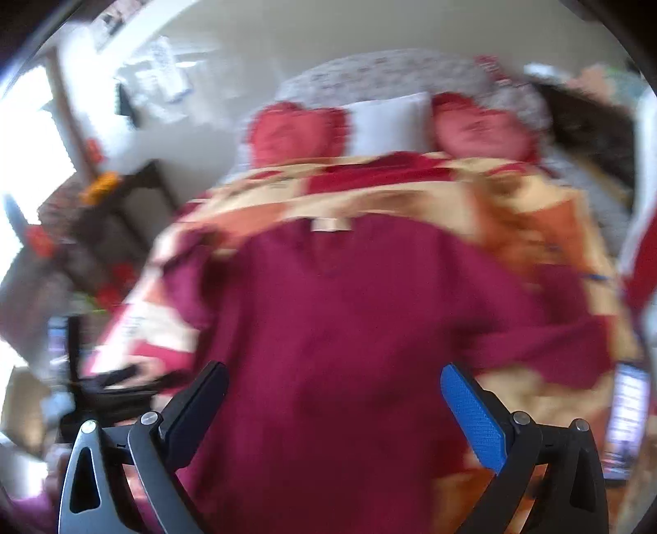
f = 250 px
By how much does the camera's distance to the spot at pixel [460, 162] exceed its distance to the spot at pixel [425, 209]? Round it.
About 11 cm.
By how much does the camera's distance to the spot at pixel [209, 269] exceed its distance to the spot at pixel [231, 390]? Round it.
About 12 cm.
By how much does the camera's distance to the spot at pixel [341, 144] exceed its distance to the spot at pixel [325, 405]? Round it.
About 49 cm.
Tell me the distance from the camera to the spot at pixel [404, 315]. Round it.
About 26 cm.
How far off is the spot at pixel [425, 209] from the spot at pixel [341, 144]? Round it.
About 53 cm.
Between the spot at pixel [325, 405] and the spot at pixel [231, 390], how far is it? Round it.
About 12 cm.
